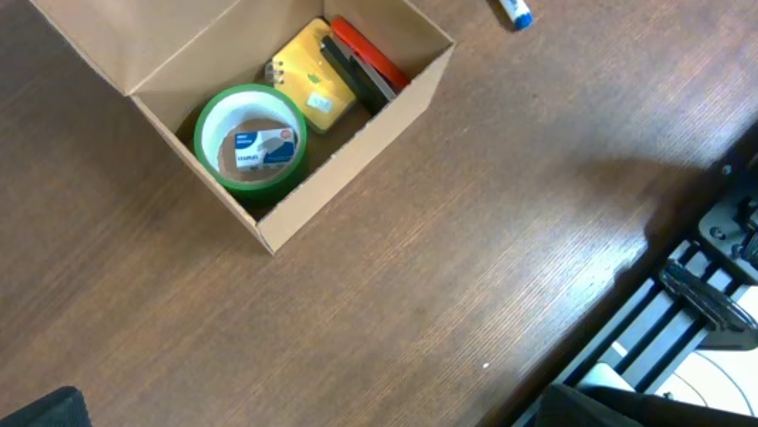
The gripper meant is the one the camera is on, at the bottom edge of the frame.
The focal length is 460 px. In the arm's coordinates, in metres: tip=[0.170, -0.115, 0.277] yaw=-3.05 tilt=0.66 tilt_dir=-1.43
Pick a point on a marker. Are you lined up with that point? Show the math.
Marker: pixel (520, 20)
Spot straight below the gripper: (329, 356)
Error right in the image ≈ 0.172 m
Error up in the image ≈ 0.303 m
Image right, in the arm's axes = (cos(yaw), sin(yaw)) = (cos(-3.05), sin(-3.05)) = (-0.996, -0.091)
Image up, in the arm's axes = (-sin(yaw), cos(yaw)) = (0.091, -0.996)
Move = error right * image right + error up * image up = 0.172 * (-0.996, -0.091) + 0.303 * (0.091, -0.996) = (-0.144, -0.317) m
Goal = tip + move = (0.170, -0.115) + (-0.144, -0.317) = (0.026, -0.432) m
Length of the move = sqrt((-0.144)^2 + (-0.317)^2) = 0.348 m
Lined up (within 0.02 m)? 0.348 >= 0.02, so no
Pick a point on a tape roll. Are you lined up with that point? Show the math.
Tape roll: pixel (250, 102)
Spot straight below the gripper: (329, 356)
Error right in the image ≈ -0.068 m
Error up in the image ≈ 0.207 m
Image right, in the arm's axes = (cos(yaw), sin(yaw)) = (cos(-3.05), sin(-3.05)) = (-0.996, -0.091)
Image up, in the arm's axes = (-sin(yaw), cos(yaw)) = (0.091, -0.996)
Move = error right * image right + error up * image up = -0.068 * (-0.996, -0.091) + 0.207 * (0.091, -0.996) = (0.087, -0.200) m
Goal = tip + move = (0.170, -0.115) + (0.087, -0.200) = (0.257, -0.315) m
Length of the move = sqrt(0.087^2 + (-0.200)^2) = 0.218 m
Lined up (within 0.02 m)? 0.218 >= 0.02, so no
